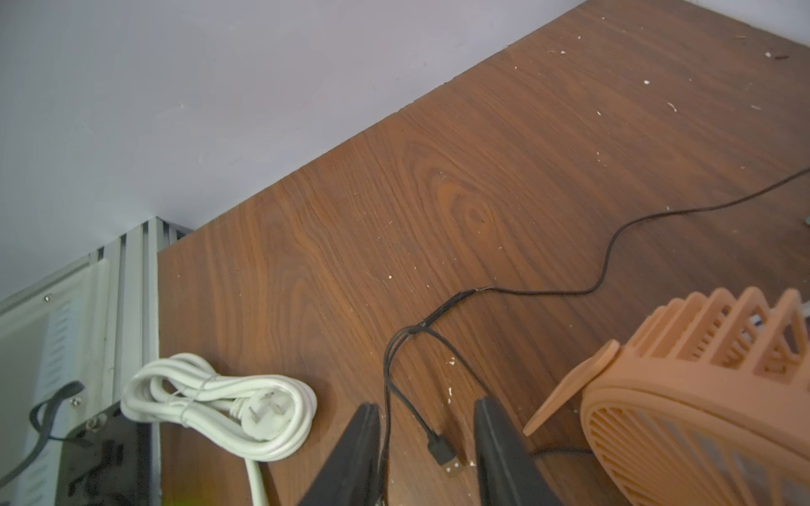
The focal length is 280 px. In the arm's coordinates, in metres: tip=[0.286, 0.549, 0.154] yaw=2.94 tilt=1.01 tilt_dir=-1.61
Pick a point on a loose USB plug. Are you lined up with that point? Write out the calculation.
Loose USB plug: at (446, 458)
Where the gripper would land if lowered vertically: (454, 425)
Offset right in the image ≈ -0.007 m
Offset up in the image ≈ -0.019 m
Image right, in the arm's axes = (cos(yaw), sin(yaw)) = (cos(2.94), sin(2.94)) = (-0.980, 0.200)
Image up, in the arm's axes = (-sin(yaw), cos(yaw)) = (-0.200, -0.980)
Move = offset right * image right + offset up * image up = -0.007 * (-0.980, 0.200) + (-0.019) * (-0.200, -0.980) = (0.011, 0.017) m
New position = tip + move = (0.286, 0.549) + (0.011, 0.017) = (0.297, 0.566) m
Distance to move = sqrt(0.011^2 + 0.017^2) = 0.02025 m
Lined up (within 0.02 m)? 0.02025 >= 0.02, so no
